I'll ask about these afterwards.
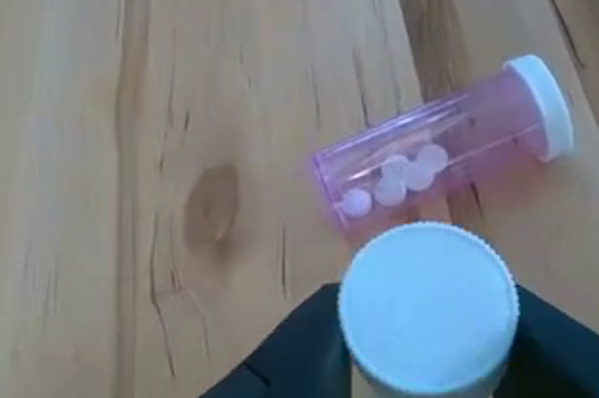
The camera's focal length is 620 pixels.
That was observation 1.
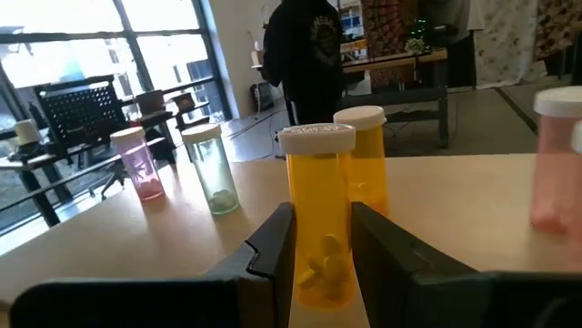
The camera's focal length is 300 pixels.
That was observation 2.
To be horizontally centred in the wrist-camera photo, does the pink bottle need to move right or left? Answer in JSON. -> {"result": "right"}
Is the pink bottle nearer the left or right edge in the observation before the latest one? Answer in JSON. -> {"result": "right"}
